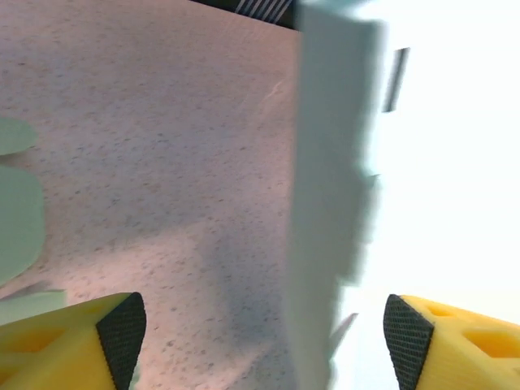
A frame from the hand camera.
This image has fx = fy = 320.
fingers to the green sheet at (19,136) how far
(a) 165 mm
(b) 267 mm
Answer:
b
